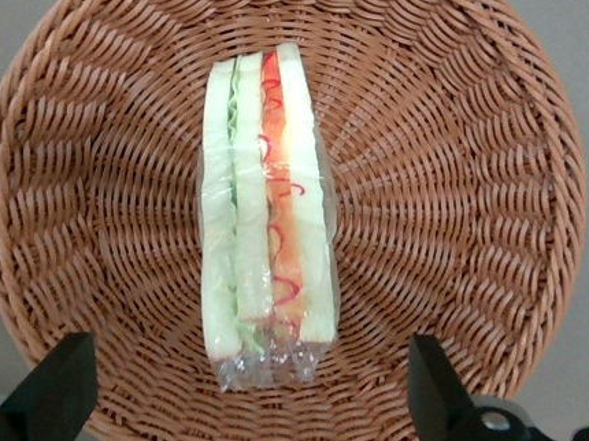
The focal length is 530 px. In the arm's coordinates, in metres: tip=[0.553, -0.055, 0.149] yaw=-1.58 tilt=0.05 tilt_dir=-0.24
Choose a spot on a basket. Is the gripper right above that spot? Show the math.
Basket: pixel (443, 97)
Spot straight below the gripper: (259, 316)
Offset right in the picture ≈ 0.095 m
Offset up in the picture ≈ 0.076 m
Picture right, in the arm's axes = (cos(yaw), sin(yaw)) = (cos(-1.58), sin(-1.58)) = (-0.009, -1.000)
Picture up, in the arm's axes = (-sin(yaw), cos(yaw)) = (1.000, -0.009)
Move = offset right × picture right + offset up × picture up = 0.095 × (-0.009, -1.000) + 0.076 × (1.000, -0.009) = (0.075, -0.096) m
Target = tip + move = (0.553, -0.055) + (0.075, -0.096) = (0.628, -0.151) m
Length of the move = √(0.075² + (-0.096)²) = 0.122 m
Lined up (within 0.02 m)? 0.122 ≥ 0.02, so no
